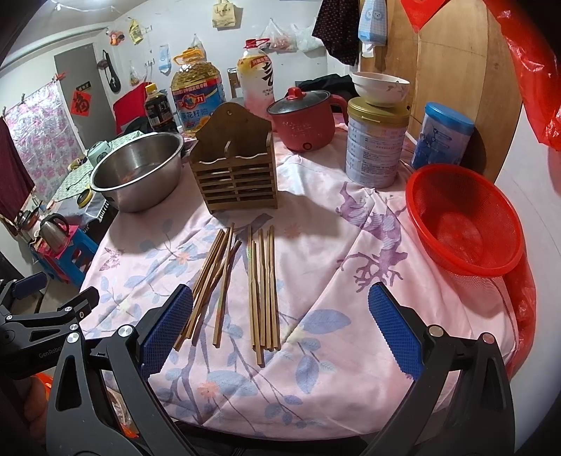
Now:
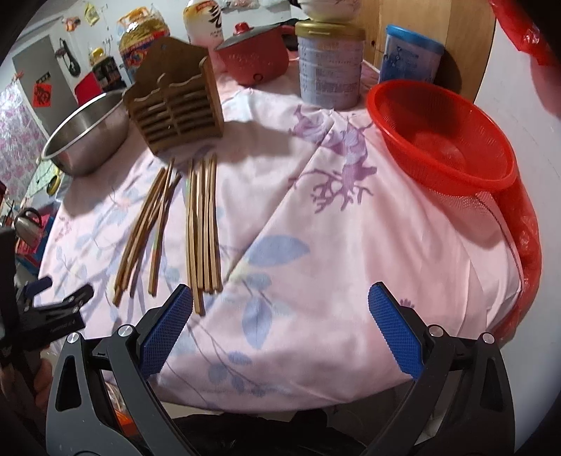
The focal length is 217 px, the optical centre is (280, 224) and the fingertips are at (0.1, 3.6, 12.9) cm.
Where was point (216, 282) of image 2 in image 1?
[276, 342]
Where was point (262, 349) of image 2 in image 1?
[311, 394]
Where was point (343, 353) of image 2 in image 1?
[368, 398]
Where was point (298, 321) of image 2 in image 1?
[338, 374]
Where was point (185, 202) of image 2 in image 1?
[246, 269]
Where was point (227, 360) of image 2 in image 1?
[283, 401]
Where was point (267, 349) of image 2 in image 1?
[314, 394]
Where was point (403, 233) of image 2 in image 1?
[422, 311]
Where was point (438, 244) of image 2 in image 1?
[448, 319]
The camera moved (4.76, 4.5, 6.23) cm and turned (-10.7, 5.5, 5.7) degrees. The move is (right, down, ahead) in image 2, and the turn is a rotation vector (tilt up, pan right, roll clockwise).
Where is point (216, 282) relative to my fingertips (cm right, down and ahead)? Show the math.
Match in image 1: (276, 342)
Lens distortion: too large to triangulate
Depth by eye ~ 20.7 cm
Right of the camera ~ -6.6 cm
Down from the camera ~ 5.8 cm
From the fingertips = (right, down, depth) - fingertips = (-6.6, 5.8, 20.7) - (0.1, 3.6, 12.9) = (-6.7, 2.2, 7.8) cm
If I closed now, would that point be between the fingertips? no
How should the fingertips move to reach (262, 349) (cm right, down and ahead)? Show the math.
Match in image 1: (311, 394)
Lens distortion: too large to triangulate
Depth by eye ~ 16.6 cm
Right of the camera ~ -1.6 cm
Down from the camera ~ 10.9 cm
From the fingertips = (right, down, depth) - fingertips = (-1.6, 10.9, 16.6) - (0.1, 3.6, 12.9) = (-1.7, 7.3, 3.7) cm
If I closed now, would that point be between the fingertips? no
